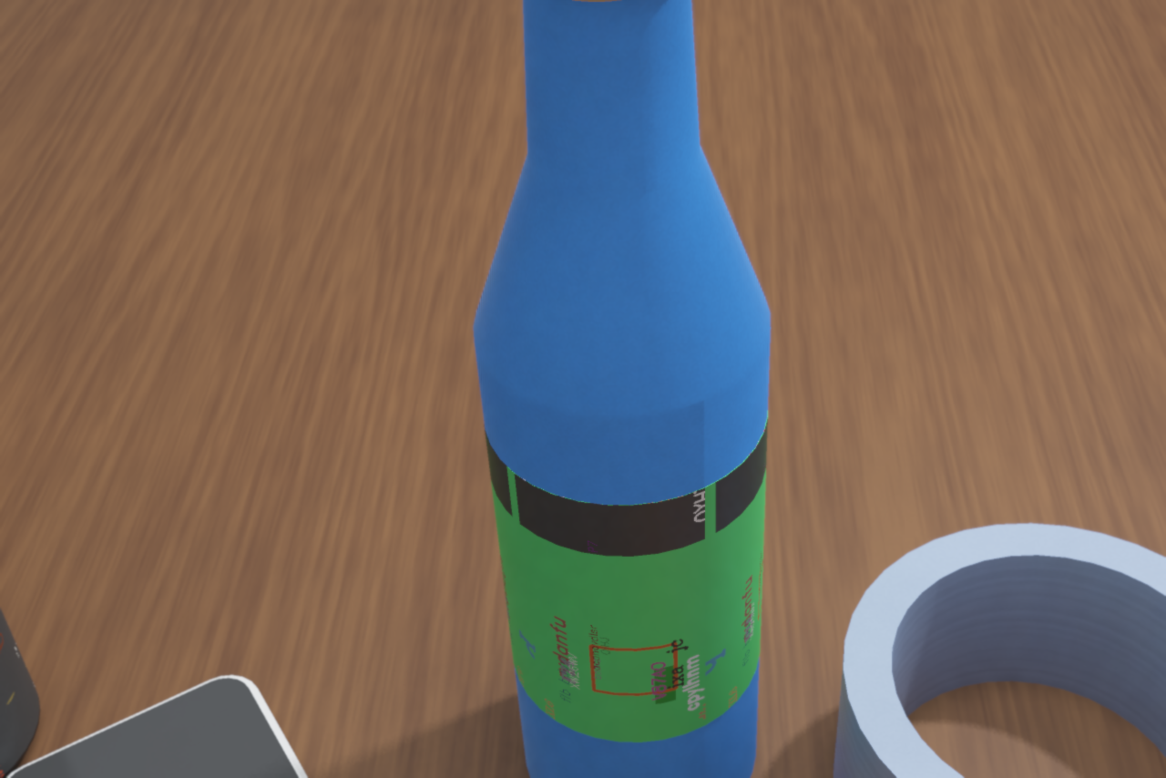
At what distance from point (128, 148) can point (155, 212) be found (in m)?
0.057

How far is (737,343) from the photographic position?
0.289m

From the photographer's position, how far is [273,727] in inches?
15.54

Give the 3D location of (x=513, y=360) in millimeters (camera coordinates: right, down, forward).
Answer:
(-13, -5, 289)

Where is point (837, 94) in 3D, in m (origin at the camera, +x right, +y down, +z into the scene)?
(0.109, -0.126, 0.651)

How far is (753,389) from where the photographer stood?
0.298 meters

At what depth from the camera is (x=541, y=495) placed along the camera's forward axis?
304 mm

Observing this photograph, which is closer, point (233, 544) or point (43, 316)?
point (233, 544)

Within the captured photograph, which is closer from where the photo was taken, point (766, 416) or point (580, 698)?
point (766, 416)

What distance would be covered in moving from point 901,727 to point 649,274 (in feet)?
0.417

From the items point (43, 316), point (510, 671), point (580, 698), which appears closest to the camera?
point (580, 698)

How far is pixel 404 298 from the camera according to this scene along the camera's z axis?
55.2cm

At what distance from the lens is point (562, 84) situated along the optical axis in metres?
0.259

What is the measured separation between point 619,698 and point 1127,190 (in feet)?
1.143

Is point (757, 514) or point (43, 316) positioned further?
point (43, 316)

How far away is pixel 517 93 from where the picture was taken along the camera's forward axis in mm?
666

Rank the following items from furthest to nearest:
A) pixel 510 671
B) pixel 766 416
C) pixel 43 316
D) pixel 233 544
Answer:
pixel 43 316 → pixel 233 544 → pixel 510 671 → pixel 766 416

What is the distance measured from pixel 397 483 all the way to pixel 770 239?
0.592 ft

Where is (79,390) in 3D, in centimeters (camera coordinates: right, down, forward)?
(-17.3, 0.0, 52.0)

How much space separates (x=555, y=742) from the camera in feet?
1.175

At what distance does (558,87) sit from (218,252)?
349 millimetres

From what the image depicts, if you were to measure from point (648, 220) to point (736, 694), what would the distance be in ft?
0.429

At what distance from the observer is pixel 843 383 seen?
50.2 centimetres
